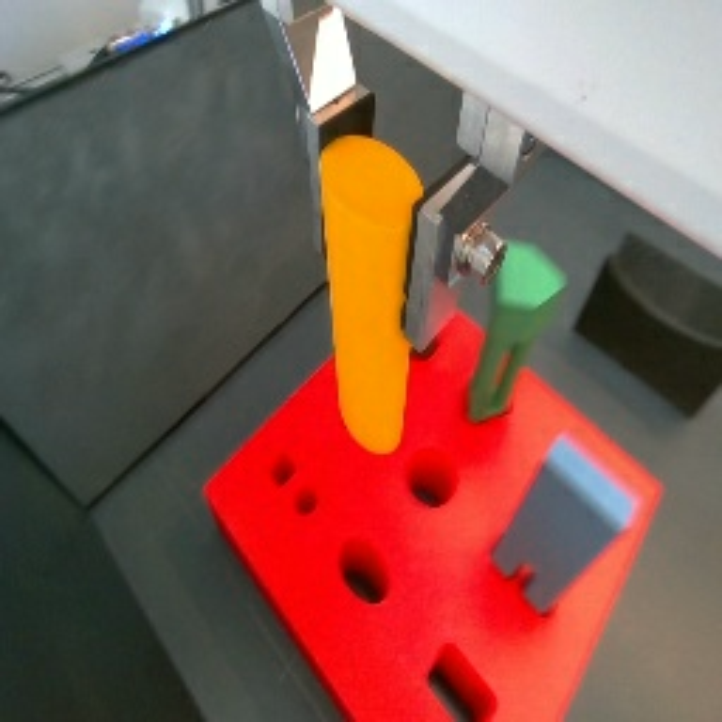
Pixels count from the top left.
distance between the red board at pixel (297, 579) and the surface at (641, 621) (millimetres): 248
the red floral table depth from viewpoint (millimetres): Not in the image
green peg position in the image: (514, 328)
